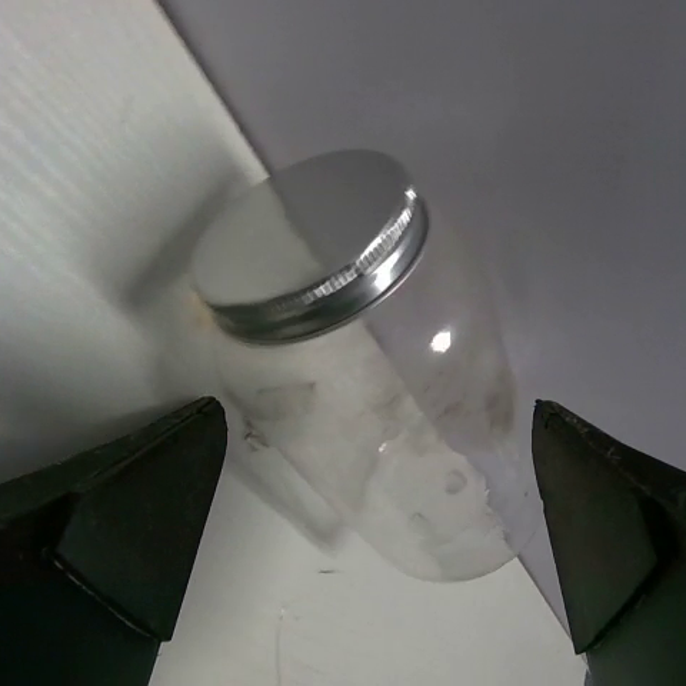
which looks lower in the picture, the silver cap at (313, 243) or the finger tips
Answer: the finger tips
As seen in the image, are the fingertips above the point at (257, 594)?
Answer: yes
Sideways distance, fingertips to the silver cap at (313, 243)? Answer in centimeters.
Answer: left: 1.0
